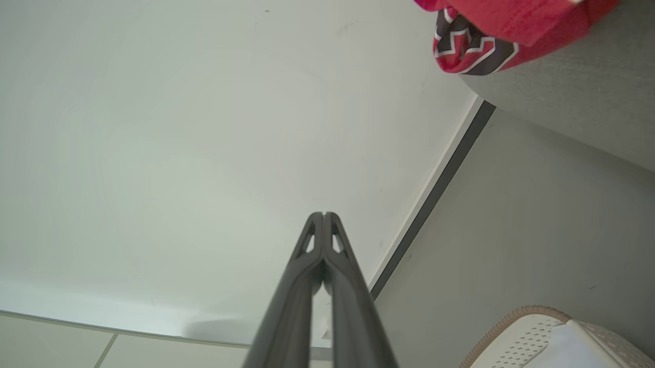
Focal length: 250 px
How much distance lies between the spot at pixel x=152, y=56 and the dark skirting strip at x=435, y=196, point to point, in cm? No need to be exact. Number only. 79
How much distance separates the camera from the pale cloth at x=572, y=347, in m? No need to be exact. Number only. 0.34
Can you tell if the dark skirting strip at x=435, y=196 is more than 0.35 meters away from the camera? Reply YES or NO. YES
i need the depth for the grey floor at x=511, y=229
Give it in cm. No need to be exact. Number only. 53
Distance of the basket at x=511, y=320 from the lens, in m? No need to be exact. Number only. 0.35
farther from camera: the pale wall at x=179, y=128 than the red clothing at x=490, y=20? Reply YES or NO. YES
